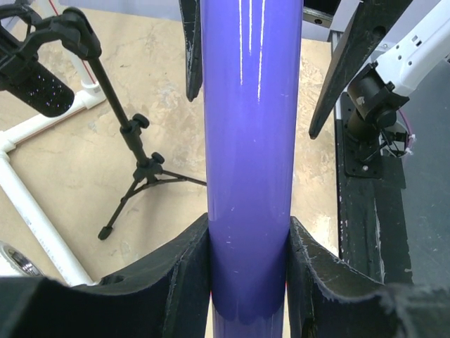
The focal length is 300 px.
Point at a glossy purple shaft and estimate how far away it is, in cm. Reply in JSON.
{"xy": [250, 27], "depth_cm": 8.8}
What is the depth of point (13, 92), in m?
0.273
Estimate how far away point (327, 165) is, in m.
0.561
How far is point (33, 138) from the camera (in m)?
0.523
